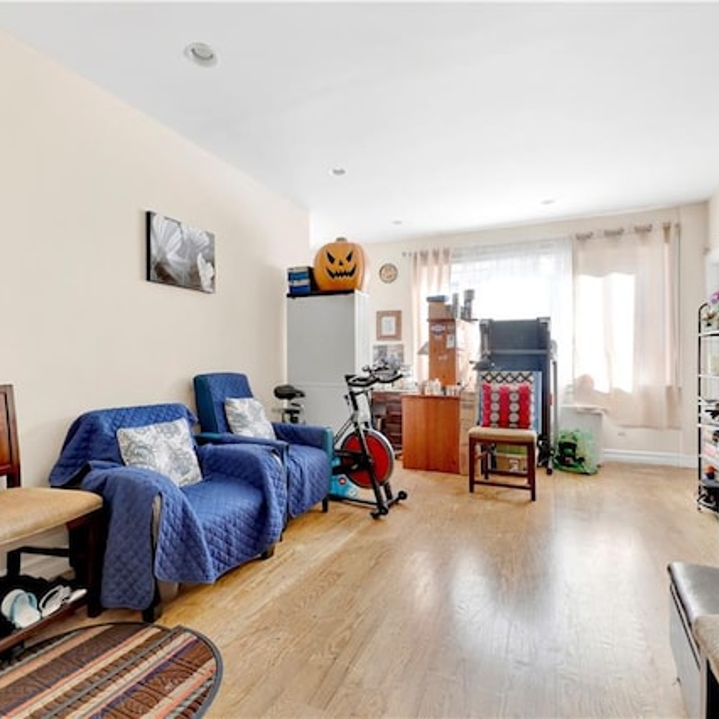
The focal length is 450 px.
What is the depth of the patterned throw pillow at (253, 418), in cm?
315.2
